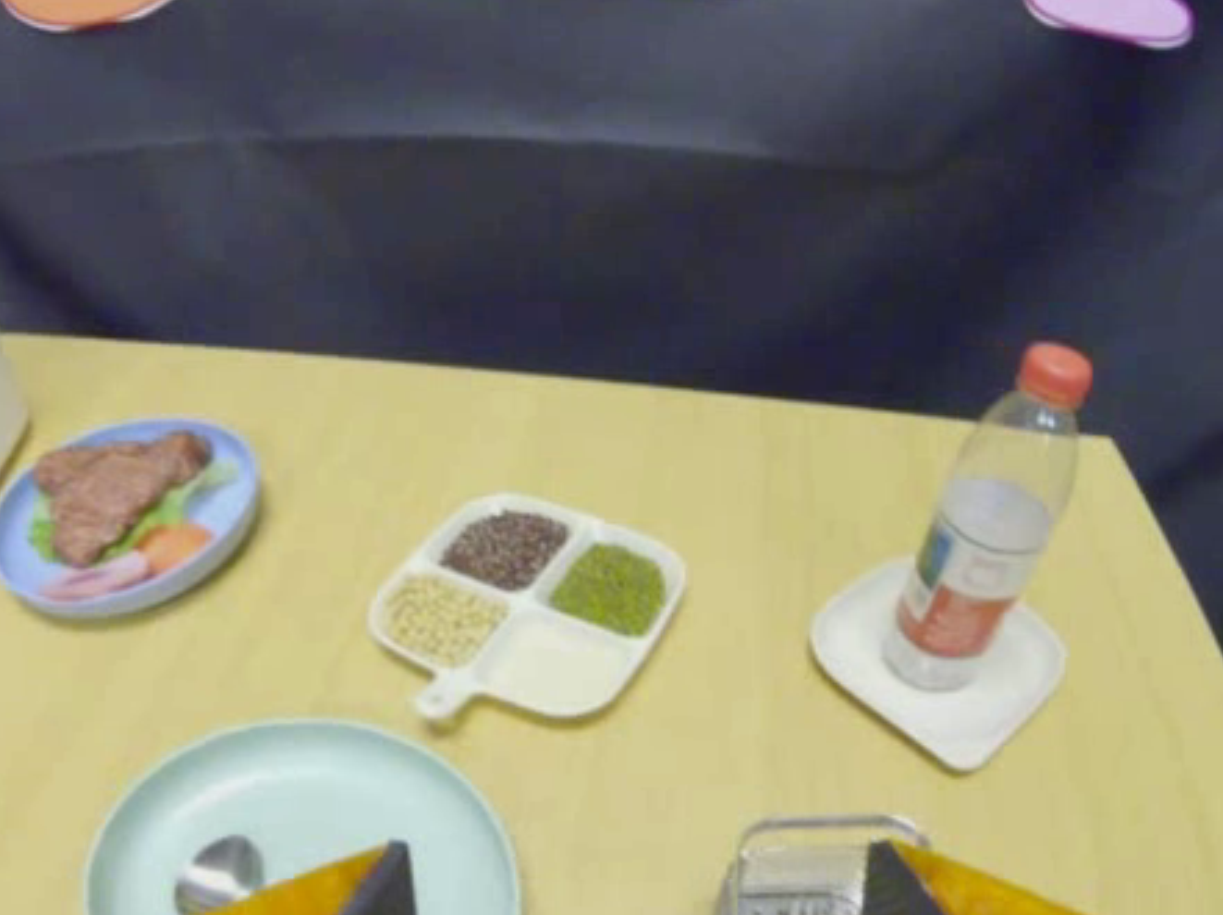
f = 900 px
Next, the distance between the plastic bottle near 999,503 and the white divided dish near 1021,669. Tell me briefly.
Approximately 15.5 cm.
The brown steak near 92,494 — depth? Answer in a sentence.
The brown steak near 92,494 sits about 51.1 cm away.
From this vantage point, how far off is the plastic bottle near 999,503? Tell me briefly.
Roughly 39.1 cm from the viewpoint.
